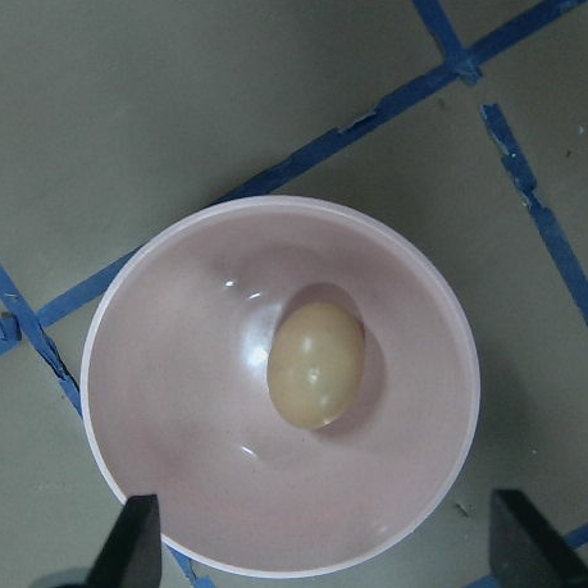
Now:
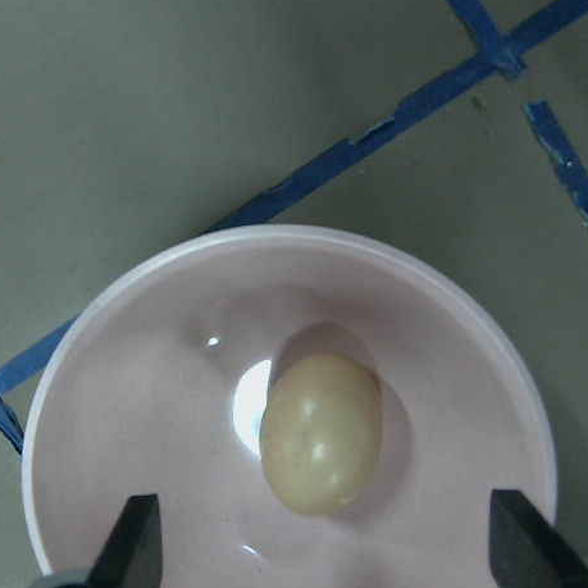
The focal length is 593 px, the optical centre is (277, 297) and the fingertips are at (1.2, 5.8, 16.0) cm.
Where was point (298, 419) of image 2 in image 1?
[298, 353]
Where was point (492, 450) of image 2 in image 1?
[439, 380]
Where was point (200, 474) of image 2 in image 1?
[215, 394]
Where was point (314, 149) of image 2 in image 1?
[310, 135]
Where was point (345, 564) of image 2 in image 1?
[326, 467]
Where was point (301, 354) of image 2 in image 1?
[302, 301]
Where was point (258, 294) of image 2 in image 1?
[266, 251]
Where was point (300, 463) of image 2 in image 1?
[298, 387]
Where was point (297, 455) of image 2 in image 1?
[296, 381]
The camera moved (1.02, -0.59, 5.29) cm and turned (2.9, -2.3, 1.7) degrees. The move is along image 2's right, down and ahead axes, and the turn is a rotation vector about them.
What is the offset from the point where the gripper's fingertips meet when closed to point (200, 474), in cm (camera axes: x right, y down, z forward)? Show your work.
Match in image 1: (215, 394)
Lens distortion: small
Corrected for the turn = (215, 394) rotated by (-2.9, 2.3, -1.7) degrees = (242, 426)
Shift in y = 426 - 474 = -48 px
Pixels from centre = 426 - 297 = 129 px
Depth = (focal length · move down - pixels from centre · move ahead) / shift = (593 · (-0.59) - 129 · 5.29) / (-48) = (-349.87 - 682.41) / (-48) = -1032.28 / (-48) = 21.5 cm
Right of the camera = (x - centre x) · depth / focal length = (200 - 277) · 21.5 / 593 = -2.8 cm
Down from the camera = (y - centre y) · depth / focal length = (474 - 297) · 21.5 / 593 = 6.4 cm
Offset = (right, down, depth) - fingertips = (-2.8, 6.4, 21.5) - (1.2, 5.8, 16.0) = (-4.0, 0.6, 5.5) cm
Between the fingers? no
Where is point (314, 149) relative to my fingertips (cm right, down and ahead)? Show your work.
Match in image 1: (310, 135)
Lens distortion: small
Corrected for the turn = (310, 135) rotated by (-2.9, 2.3, -1.7) degrees = (329, 165)
Shift in y = 165 - 149 = 16 px
Pixels from centre = 165 - 297 = -132 px
Depth = (focal length · move down - pixels from centre · move ahead) / shift = (593 · (-0.59) - (-132) · 5.29) / 16 = (-349.87 - (-698.28)) / 16 = 348.41 / 16 = 21.8 cm
Right of the camera = (x - centre x) · depth / focal length = (314 - 277) · 21.8 / 593 = 1.4 cm
Down from the camera = (y - centre y) · depth / focal length = (149 - 297) · 21.8 / 593 = -5.4 cm
Offset = (right, down, depth) - fingertips = (1.4, -5.4, 21.8) - (1.2, 5.8, 16.0) = (0.2, -11.2, 5.8) cm
Between the fingers? no
